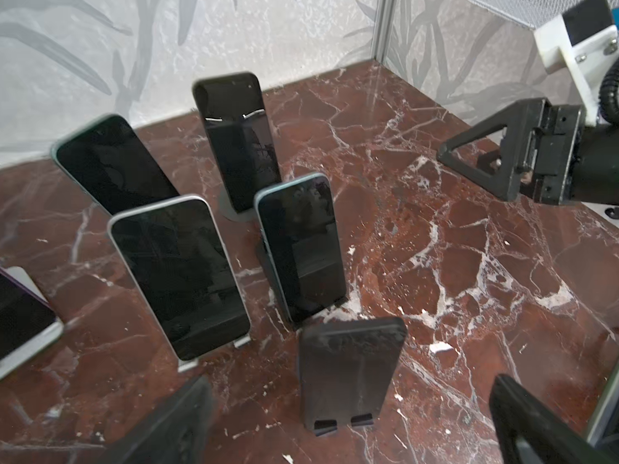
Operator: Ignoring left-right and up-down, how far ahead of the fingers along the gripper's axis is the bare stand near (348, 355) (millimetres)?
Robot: 74 mm or so.
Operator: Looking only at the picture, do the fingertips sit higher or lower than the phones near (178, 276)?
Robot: In the picture, the fingertips appear lower than the phones near (178, 276).
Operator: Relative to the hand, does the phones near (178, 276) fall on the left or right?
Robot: My answer: left.
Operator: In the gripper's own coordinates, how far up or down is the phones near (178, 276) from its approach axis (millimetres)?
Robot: Go 55 mm down.
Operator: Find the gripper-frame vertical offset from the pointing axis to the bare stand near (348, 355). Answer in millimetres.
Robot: You'd move 67 mm down.
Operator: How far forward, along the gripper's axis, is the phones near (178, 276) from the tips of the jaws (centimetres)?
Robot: 14.2 cm forward.
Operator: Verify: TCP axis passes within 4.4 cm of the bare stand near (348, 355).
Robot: No.
